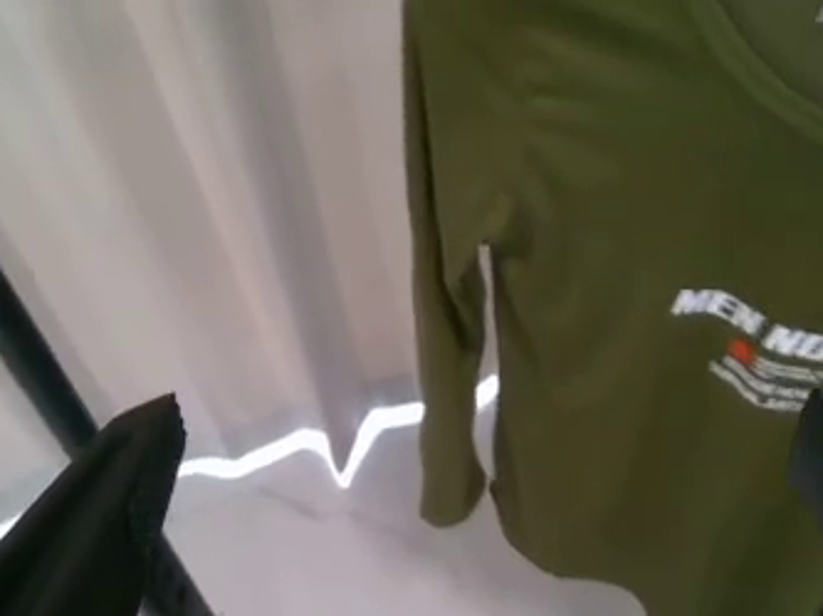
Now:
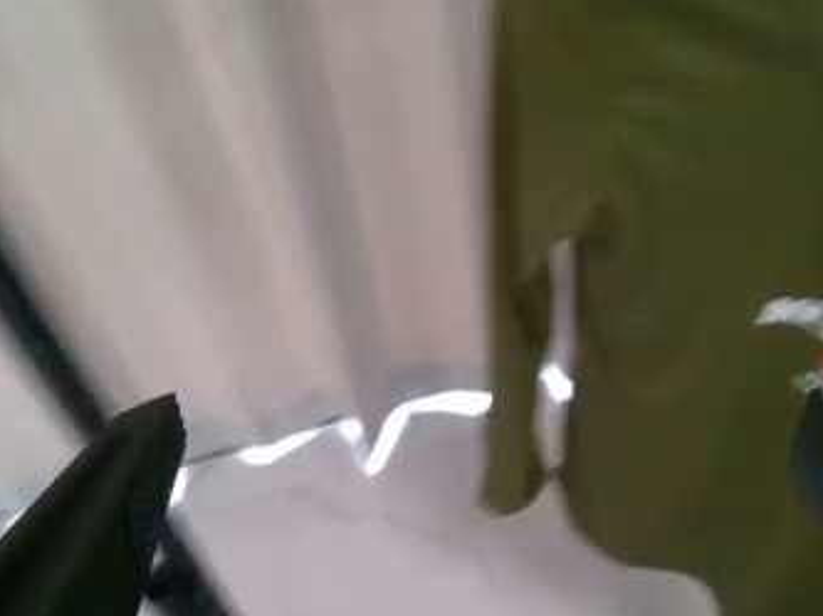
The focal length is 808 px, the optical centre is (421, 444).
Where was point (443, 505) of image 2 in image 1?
[410, 504]
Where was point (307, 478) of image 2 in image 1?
[276, 480]
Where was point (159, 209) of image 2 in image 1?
[124, 215]
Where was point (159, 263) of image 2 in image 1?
[125, 268]
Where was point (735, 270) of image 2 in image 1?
[654, 253]
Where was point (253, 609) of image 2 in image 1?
[223, 609]
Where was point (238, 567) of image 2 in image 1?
[208, 569]
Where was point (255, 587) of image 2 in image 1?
[226, 588]
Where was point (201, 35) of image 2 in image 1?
[162, 46]
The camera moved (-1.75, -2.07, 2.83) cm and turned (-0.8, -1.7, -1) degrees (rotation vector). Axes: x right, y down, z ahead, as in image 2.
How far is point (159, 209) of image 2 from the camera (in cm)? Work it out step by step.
Same point in image 1: (124, 215)
Lens distortion: small
With the camera's turn undone = (124, 215) rotated by (0.8, 1.7, 1) degrees = (154, 200)
Disparity in y = 200 − 209 = -9 px, too small to triangulate
Depth ≈ 102.4 cm
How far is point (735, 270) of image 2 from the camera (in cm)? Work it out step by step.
Same point in image 1: (654, 253)
Lens distortion: small
With the camera's turn undone = (654, 253) rotated by (0.8, 1.7, 1) degrees = (684, 244)
Disparity in x = 684 − 735 = -51 px
Pixels from centre = 684 − 421 = 263 px
Depth = (focal length × move right − pixels from centre × move ahead) ÷ disparity = (808 × (-1.75) − 263 × 2.83) ÷ (-51) = (-1414 − 744.29) ÷ (-51) = -2158.29 ÷ (-51) = 42.3 cm
